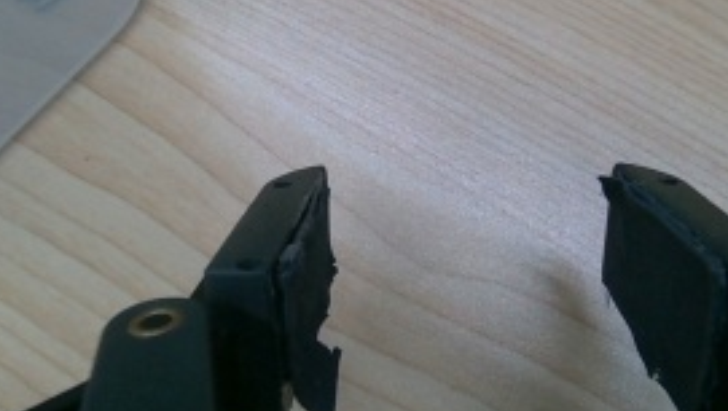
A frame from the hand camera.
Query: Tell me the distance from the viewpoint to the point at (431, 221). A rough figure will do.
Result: ~5 inches.
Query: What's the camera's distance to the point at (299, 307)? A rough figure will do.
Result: ~3 inches.
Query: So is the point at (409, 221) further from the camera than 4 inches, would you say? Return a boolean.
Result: True
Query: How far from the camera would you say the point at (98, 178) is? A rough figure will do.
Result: ~5 inches.
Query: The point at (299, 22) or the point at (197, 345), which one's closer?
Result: The point at (197, 345).
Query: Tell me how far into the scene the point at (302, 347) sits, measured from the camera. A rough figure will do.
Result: ~3 inches.
